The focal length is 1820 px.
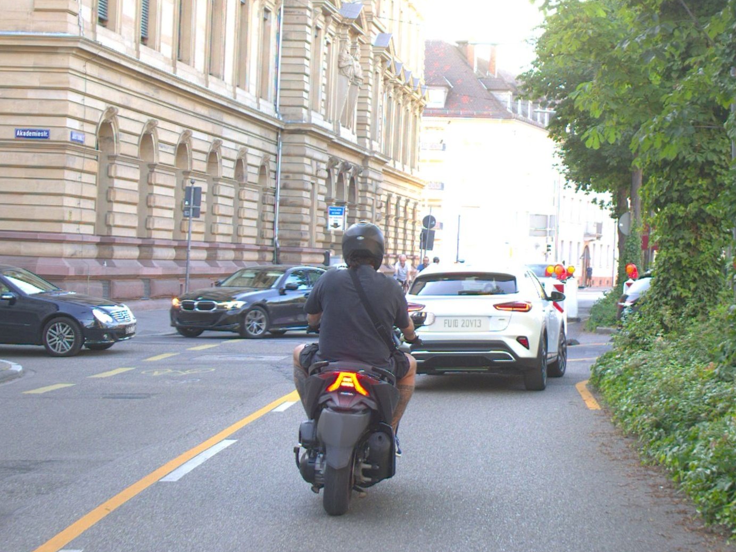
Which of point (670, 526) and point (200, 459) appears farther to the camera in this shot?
point (200, 459)

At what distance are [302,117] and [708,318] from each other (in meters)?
38.9

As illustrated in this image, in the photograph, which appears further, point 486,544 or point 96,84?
point 96,84

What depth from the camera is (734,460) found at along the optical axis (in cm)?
938

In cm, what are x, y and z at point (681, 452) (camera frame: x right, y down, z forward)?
(220, 123, 1279)

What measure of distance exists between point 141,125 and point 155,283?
377cm

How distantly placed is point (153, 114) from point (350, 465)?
33128 millimetres

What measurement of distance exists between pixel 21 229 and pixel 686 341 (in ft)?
68.6

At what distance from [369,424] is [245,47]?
4265 cm

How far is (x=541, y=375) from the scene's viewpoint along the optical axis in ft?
67.9

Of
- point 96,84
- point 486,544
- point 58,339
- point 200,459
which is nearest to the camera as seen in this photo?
point 486,544

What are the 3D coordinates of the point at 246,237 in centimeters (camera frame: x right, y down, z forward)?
(-353, -110, 5274)

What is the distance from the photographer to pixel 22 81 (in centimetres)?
3750

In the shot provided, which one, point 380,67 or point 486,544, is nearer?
point 486,544

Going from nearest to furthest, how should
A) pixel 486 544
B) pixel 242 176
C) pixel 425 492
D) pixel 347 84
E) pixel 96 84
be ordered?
1. pixel 486 544
2. pixel 425 492
3. pixel 96 84
4. pixel 242 176
5. pixel 347 84

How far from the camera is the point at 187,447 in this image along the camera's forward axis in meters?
14.6

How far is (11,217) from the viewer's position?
3756cm

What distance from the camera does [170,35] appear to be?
1746 inches

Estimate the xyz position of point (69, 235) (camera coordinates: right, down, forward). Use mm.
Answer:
(-6117, -825, 37418)

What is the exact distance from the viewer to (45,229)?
37459mm

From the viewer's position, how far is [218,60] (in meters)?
49.2

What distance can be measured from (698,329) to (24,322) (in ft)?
40.5

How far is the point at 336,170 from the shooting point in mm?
61434
